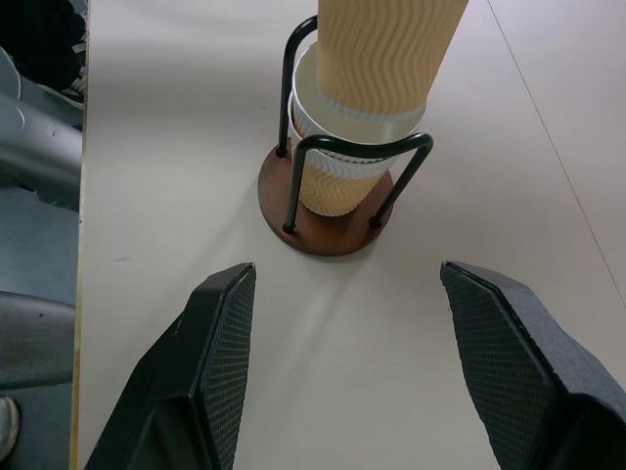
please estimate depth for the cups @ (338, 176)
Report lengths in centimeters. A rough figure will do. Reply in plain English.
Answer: Measured from the camera, the cups @ (338, 176) is 21 cm away.
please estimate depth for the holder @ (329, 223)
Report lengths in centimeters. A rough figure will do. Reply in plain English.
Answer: Measured from the camera, the holder @ (329, 223) is 29 cm away.
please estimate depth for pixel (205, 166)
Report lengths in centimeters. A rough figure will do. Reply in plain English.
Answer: Measured from the camera, pixel (205, 166) is 30 cm away.
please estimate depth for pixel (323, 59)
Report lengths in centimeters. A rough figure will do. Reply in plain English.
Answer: Measured from the camera, pixel (323, 59) is 17 cm away.
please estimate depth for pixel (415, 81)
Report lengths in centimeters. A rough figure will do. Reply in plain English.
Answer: Measured from the camera, pixel (415, 81) is 16 cm away.
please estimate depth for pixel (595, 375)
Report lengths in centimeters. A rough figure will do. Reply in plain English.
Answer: Measured from the camera, pixel (595, 375) is 6 cm away.
